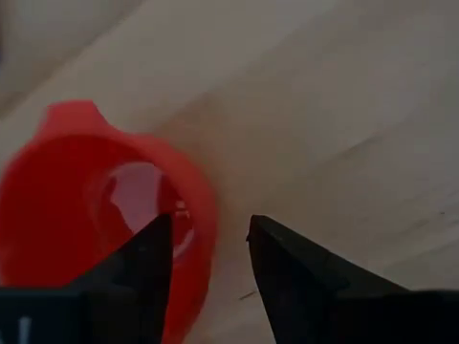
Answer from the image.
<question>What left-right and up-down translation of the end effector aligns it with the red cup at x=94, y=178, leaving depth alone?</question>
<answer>Correction is 2.0 inches left and 0.4 inches up.</answer>
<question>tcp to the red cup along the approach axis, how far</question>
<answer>1.1 inches from the fingertips.</answer>
